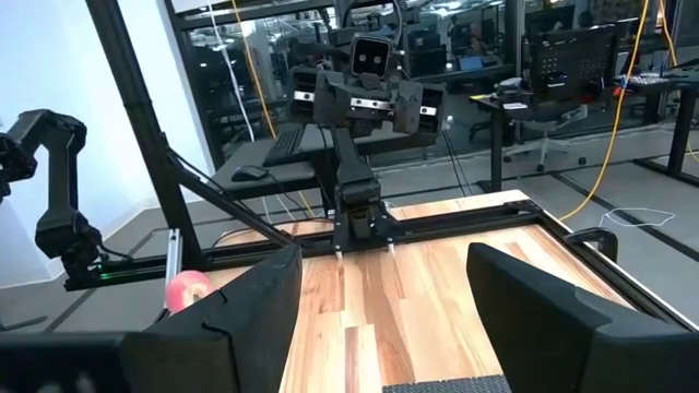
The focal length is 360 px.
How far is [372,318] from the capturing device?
541 millimetres

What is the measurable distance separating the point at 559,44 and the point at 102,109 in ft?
11.074

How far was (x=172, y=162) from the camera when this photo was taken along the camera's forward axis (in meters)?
0.655

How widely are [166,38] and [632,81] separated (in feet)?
12.255

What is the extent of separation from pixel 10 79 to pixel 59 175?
2437 mm

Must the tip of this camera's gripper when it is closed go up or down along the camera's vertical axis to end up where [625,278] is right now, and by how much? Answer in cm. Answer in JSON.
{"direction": "down", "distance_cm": 10.4}

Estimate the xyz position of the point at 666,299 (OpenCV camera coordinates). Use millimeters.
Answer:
(1420, 475, 1600)

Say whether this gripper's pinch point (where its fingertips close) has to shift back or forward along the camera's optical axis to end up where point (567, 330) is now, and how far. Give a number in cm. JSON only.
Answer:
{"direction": "back", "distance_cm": 4.6}

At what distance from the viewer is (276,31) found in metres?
3.316

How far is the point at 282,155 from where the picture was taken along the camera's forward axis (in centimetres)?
120.9

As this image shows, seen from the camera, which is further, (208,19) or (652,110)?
(652,110)

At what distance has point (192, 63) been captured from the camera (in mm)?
3394

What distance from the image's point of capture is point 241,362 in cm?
6.2

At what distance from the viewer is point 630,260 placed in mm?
1891

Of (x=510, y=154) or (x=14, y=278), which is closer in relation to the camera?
(x=14, y=278)

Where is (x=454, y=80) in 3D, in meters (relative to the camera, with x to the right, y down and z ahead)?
(0.996, -1.175, 3.570)

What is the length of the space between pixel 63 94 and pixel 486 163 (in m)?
3.668

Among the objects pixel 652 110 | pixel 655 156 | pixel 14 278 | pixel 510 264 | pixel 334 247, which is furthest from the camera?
pixel 652 110

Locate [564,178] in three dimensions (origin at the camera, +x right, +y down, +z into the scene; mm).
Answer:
(1778, -151, 3007)

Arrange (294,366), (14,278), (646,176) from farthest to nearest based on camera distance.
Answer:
(646,176)
(14,278)
(294,366)

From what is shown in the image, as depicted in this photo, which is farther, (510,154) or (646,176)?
(510,154)

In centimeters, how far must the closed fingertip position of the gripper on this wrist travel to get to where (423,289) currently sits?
50.7

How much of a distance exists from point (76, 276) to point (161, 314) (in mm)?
271

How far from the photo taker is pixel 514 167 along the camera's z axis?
3.379 m

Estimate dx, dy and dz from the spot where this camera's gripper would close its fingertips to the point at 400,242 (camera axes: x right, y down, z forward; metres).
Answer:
(0.080, 0.078, 0.623)

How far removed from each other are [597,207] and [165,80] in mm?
3692

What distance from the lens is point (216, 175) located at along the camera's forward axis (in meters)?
1.186
